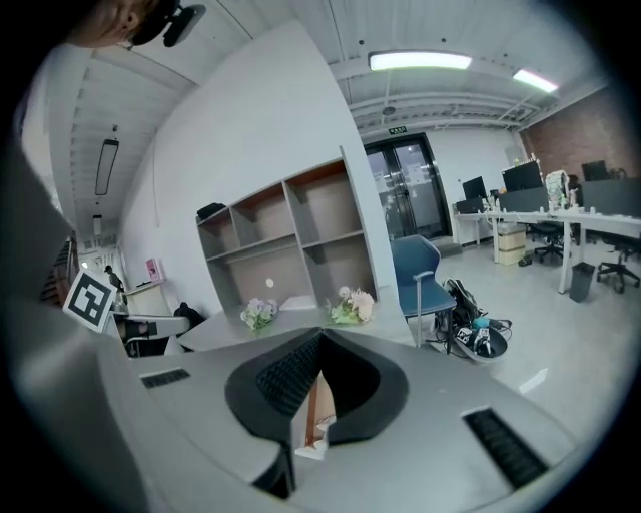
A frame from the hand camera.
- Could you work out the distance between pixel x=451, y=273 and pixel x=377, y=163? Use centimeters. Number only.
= 267.8
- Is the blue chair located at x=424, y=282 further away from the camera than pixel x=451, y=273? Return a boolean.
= False
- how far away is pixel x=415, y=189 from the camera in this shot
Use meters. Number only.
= 2.901
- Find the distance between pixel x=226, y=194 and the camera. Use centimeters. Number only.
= 80.5
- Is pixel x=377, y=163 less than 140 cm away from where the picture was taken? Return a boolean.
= False
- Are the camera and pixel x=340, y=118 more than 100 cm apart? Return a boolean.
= False
